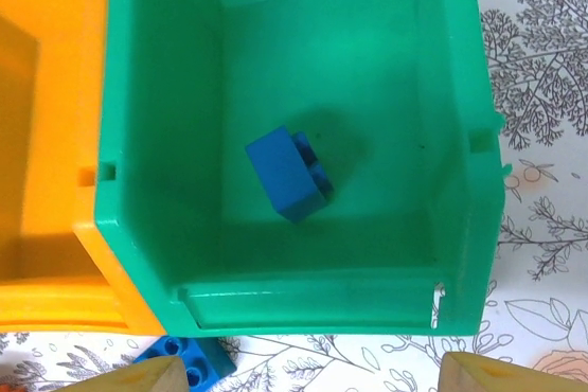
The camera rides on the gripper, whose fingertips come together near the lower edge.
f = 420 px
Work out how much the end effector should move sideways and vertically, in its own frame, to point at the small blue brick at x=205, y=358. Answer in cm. 4.5 to the left, 6.0 down
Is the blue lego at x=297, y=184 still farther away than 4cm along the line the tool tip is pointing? Yes.
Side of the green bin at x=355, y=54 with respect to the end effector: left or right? right
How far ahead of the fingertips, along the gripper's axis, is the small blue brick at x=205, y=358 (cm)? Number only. 6.6
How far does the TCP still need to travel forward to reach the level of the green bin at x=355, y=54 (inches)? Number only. 5.7
